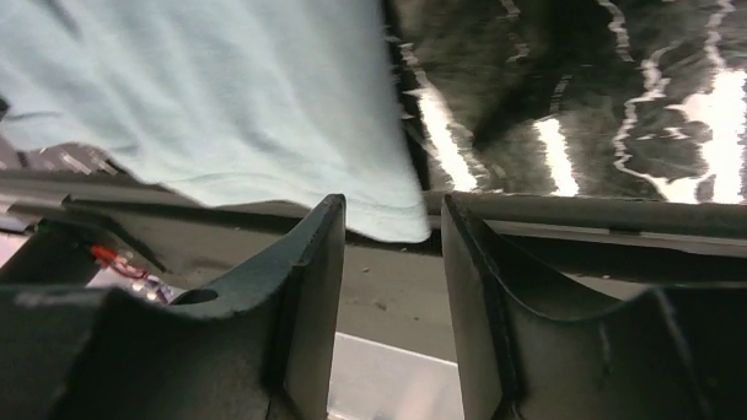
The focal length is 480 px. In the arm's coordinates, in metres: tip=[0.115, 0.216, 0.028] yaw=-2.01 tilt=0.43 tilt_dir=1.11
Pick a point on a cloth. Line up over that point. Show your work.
Cloth: pixel (192, 30)
Where the gripper would land: (417, 161)
Offset right in the picture: about -0.074 m
Offset up in the picture: about 0.036 m
Picture right, in the arm's axes = (cos(yaw), sin(yaw)) = (cos(-2.01), sin(-2.01)) = (-0.425, -0.905)
Picture up, in the arm's axes = (-sin(yaw), cos(yaw)) = (0.905, -0.425)
Move = offset right * picture right + offset up * picture up = -0.074 * (-0.425, -0.905) + 0.036 * (0.905, -0.425) = (0.064, 0.052) m
Goal = tip + move = (0.115, 0.216) + (0.064, 0.052) = (0.179, 0.268) m
Length of the move = sqrt(0.064^2 + 0.052^2) = 0.082 m
Lined up to begin with (within 0.02 m)? 0.082 >= 0.02, so no
